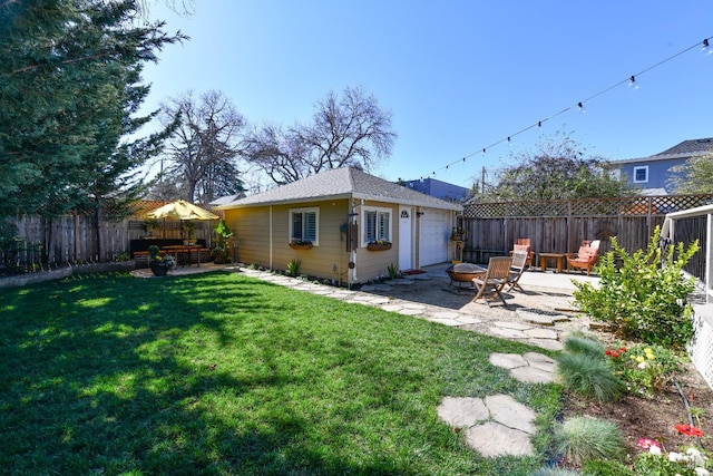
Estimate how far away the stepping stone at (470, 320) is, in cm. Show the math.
Edge pixels: (455, 319), (480, 319)
Physical span ≈ 38.9 cm
Span in the image = 480 - 455 = 25 px
Focal length ≈ 320 px
Distance = focal length × physical span / span in the image = 320 × 38.9 / 25 = 497.9 cm
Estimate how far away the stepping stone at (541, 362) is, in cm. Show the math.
Edge pixels: (523, 355), (555, 366)
Physical span ≈ 36.9 cm
Span in the image = √((555 - 523)² + (366 - 355)²) = 34 px
Distance = focal length × physical span / span in the image = 320 × 36.9 / 34 = 347.3 cm
